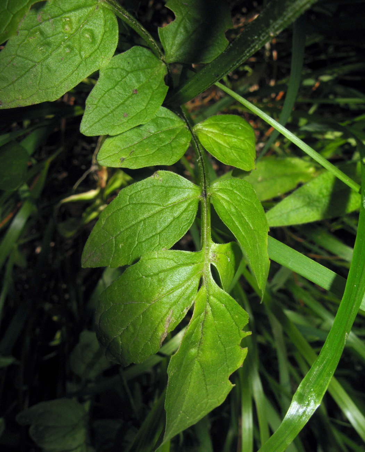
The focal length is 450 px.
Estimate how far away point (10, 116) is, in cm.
18.9
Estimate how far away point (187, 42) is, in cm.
14.7
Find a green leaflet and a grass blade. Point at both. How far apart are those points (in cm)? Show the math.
Green leaflet: pixel (204, 358), depth ~ 12.9 cm
Grass blade: pixel (292, 138), depth ~ 16.0 cm
Difference in the image plane ~ 7.7 cm
Depth difference = 16.0 - 12.9 = 3.1 cm
Total distance = sqrt(difference in the image plane**2 + depth difference**2) = sqrt(7.7**2 + 3.1**2) = 8.3 cm
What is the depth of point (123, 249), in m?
0.135
